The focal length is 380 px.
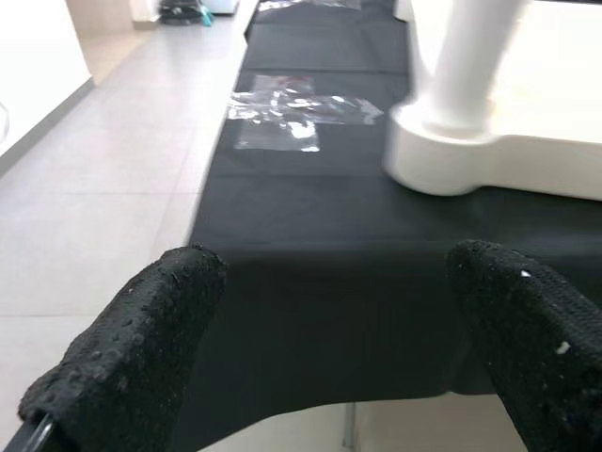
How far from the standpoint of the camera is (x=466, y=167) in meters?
0.22

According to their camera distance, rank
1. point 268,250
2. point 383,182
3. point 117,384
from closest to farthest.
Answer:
point 117,384, point 268,250, point 383,182

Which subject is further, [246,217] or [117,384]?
[246,217]

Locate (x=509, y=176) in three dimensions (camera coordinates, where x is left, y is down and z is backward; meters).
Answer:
(-0.120, -0.032, -0.232)

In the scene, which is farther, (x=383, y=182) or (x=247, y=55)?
(x=247, y=55)

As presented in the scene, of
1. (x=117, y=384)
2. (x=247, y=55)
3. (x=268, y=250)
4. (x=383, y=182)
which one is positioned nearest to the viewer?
(x=117, y=384)

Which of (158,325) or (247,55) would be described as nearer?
(158,325)

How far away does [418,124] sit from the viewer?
0.731 feet

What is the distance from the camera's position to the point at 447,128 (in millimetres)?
216

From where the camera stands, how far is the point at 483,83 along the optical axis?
202 millimetres

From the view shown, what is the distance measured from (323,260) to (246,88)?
0.23 meters

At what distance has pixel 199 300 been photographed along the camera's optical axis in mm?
86

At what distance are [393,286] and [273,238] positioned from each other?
6.7 cm

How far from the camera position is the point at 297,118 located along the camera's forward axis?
307 millimetres

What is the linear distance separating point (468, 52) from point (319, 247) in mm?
123

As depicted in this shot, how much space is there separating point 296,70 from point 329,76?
37 millimetres

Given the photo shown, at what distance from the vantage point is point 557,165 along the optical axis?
220mm

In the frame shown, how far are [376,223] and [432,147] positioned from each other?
54 mm

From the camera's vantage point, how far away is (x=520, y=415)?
7.3 centimetres

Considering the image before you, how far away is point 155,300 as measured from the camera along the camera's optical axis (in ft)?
0.23

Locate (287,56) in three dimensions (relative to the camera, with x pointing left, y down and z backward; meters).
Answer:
(0.022, -0.196, -0.437)

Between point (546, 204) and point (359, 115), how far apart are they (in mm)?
155

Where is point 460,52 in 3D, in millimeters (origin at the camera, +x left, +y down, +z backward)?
(-77, -90, -196)
